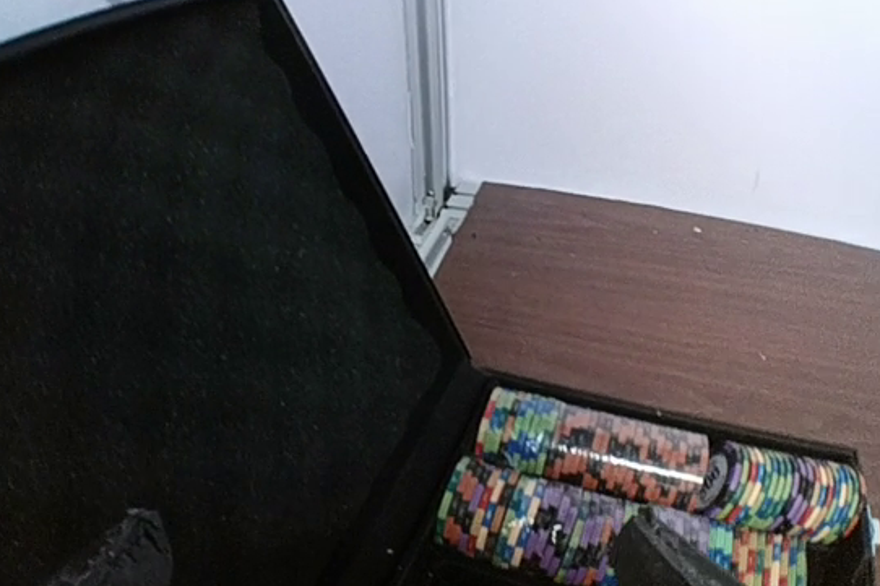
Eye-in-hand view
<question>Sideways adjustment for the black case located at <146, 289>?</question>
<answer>Close to 7.3 centimetres left.</answer>
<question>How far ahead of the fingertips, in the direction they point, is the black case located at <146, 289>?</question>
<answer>It's 7.0 centimetres.</answer>
